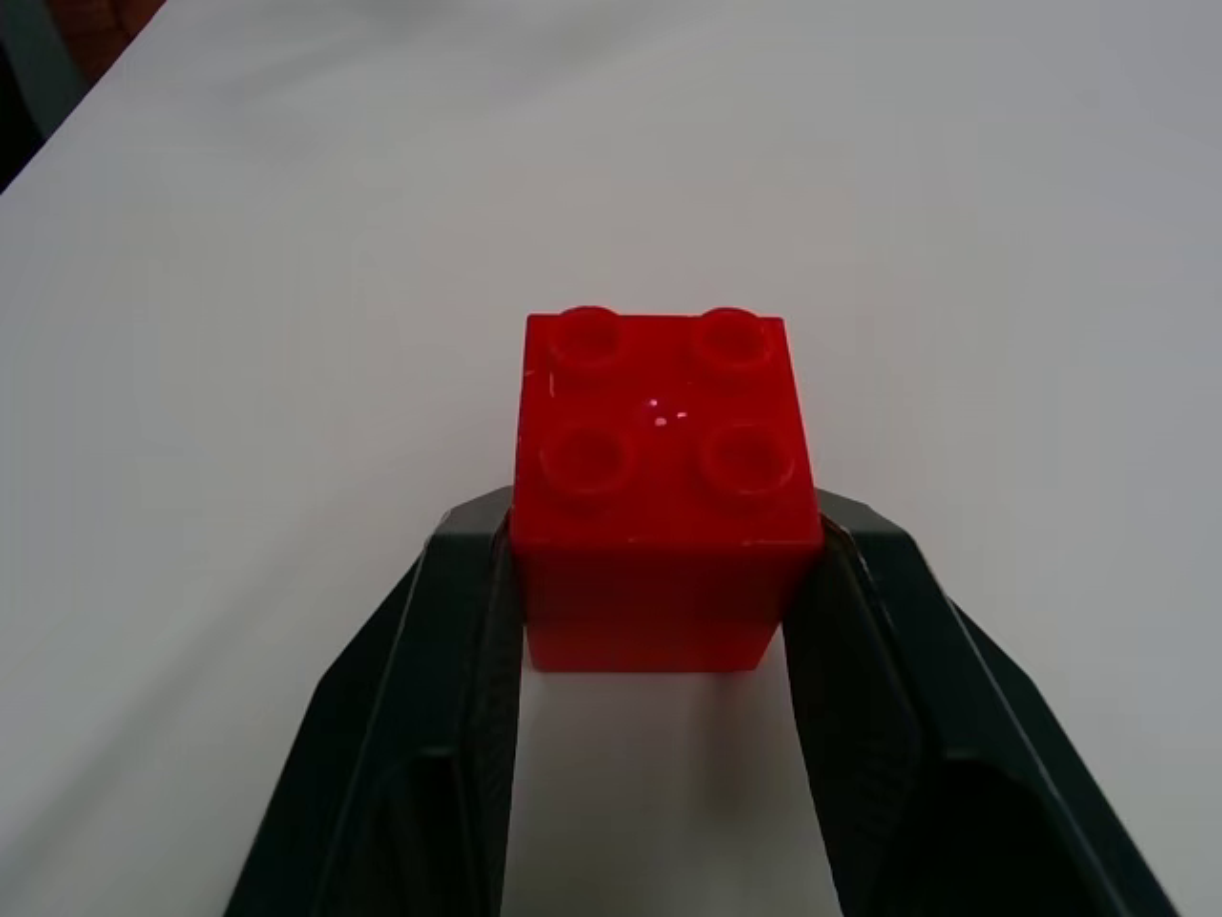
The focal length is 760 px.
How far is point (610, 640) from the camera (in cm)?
9.1
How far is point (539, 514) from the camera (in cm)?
7.5
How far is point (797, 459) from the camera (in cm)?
7.8
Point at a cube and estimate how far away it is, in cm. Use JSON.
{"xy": [669, 535], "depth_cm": 7.3}
